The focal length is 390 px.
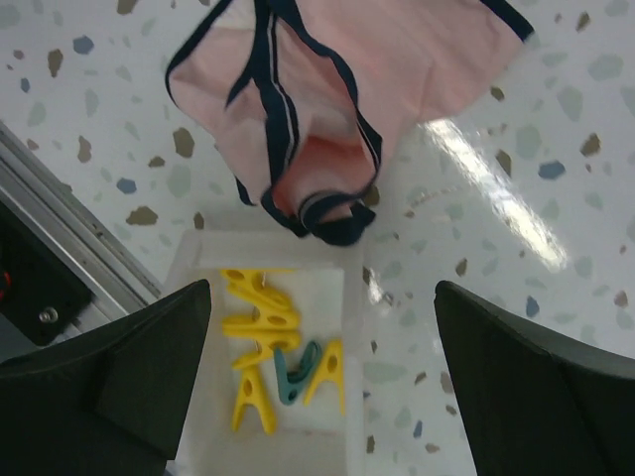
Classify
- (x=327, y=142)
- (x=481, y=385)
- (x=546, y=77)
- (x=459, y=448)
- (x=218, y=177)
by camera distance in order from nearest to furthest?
(x=481, y=385), (x=327, y=142), (x=546, y=77), (x=218, y=177), (x=459, y=448)

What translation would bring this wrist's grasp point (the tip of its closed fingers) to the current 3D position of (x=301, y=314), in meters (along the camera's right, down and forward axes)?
(-0.017, 0.036, 0.147)

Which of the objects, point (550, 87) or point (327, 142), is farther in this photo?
point (550, 87)

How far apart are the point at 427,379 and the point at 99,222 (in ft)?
0.920

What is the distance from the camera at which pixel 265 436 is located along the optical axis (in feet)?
1.013

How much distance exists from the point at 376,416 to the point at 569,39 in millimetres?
290

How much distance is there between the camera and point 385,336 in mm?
291

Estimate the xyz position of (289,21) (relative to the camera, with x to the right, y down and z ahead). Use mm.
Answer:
(-20, -126, 219)

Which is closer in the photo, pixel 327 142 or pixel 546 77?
pixel 327 142

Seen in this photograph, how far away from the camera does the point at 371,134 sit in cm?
19.5

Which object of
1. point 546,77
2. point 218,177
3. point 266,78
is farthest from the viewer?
point 218,177

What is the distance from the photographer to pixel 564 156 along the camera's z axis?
245 millimetres

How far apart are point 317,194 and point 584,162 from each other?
0.591 ft

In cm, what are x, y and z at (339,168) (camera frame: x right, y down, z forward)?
(0.7, -3.7, 19.2)

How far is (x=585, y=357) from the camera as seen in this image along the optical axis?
7.5cm

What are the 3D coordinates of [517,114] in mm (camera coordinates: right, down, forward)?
(121, -81, 243)

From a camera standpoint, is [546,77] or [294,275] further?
[294,275]

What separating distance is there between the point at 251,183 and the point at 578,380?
0.162m

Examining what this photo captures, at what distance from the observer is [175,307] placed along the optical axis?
11.4 cm

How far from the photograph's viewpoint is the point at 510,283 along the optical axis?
0.882ft

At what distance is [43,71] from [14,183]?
91 mm

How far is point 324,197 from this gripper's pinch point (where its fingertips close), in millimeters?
53

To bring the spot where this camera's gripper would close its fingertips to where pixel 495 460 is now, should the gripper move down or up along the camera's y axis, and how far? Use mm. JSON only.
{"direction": "down", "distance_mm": 37}

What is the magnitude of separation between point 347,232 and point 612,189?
178mm

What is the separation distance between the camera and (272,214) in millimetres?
188

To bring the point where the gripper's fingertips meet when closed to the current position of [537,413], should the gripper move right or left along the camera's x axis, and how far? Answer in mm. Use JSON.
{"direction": "right", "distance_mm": 44}

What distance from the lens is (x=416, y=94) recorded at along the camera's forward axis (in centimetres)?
24.7
